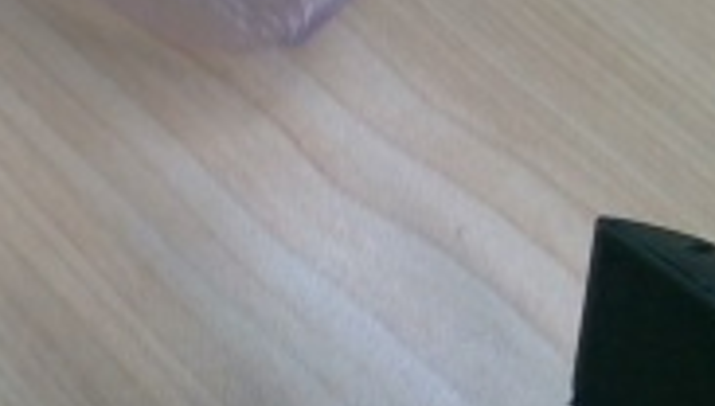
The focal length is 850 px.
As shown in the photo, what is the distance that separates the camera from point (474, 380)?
148 mm

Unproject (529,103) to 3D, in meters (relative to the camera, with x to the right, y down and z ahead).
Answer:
(0.033, -0.020, 0.176)

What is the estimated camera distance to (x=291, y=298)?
143 millimetres

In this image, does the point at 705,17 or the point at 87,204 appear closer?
the point at 87,204

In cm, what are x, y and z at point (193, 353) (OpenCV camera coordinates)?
(-2.6, 2.4, 13.4)

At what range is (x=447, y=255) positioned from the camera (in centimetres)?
15.6

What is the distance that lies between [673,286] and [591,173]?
8.8 centimetres

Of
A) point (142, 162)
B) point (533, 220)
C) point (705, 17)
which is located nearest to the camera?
point (142, 162)

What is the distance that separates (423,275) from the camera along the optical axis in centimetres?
15.3

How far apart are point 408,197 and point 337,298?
0.081 feet

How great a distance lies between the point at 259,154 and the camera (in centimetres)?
15.3

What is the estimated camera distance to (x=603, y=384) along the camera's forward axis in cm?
9.8

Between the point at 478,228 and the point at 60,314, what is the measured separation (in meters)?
0.076

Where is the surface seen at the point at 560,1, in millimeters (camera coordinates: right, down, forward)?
(41, -42, 190)

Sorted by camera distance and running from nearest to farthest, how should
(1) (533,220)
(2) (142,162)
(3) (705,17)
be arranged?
1. (2) (142,162)
2. (1) (533,220)
3. (3) (705,17)

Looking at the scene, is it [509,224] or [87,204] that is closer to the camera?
[87,204]

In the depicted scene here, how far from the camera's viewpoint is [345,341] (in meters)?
0.143

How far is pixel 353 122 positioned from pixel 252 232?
1.20 inches

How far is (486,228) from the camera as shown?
0.161 meters

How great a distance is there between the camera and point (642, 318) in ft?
0.301

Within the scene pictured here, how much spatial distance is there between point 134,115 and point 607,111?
9.4cm

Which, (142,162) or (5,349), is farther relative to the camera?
(142,162)
